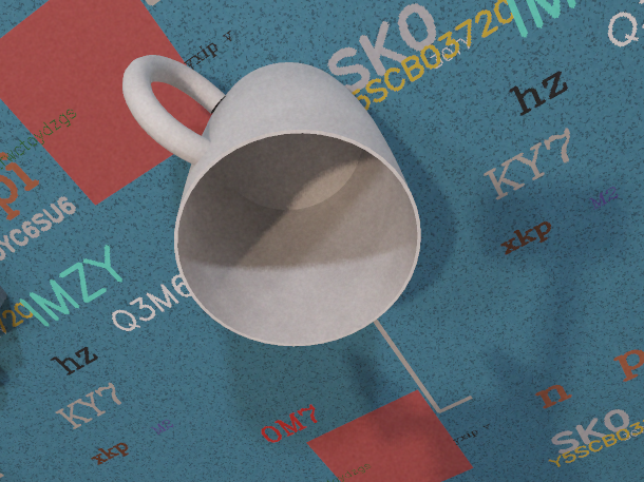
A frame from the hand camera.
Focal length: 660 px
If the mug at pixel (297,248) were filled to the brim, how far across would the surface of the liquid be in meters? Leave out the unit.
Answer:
0.082
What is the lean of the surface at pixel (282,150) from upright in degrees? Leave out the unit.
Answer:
90
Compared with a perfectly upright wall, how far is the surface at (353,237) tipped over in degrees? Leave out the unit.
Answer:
3
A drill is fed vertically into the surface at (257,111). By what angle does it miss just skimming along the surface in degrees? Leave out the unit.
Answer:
1
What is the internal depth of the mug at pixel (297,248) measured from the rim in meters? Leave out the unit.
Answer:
0.102
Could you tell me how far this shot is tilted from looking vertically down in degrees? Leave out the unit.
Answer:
29
